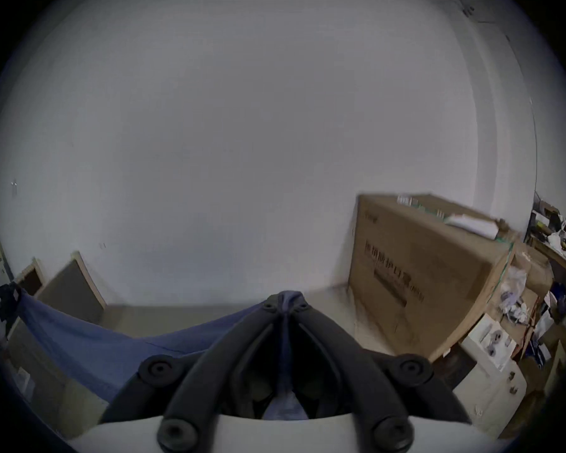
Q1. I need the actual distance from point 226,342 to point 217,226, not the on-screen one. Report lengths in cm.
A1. That's roughly 64 centimeters.

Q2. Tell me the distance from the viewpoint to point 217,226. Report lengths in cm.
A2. About 66 centimeters.

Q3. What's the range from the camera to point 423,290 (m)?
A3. Roughly 0.40 meters from the viewpoint.

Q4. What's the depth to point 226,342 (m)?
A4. It's about 0.06 meters away.

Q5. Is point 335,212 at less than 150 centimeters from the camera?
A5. yes

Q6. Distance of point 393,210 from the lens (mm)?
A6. 525 millimeters or so.

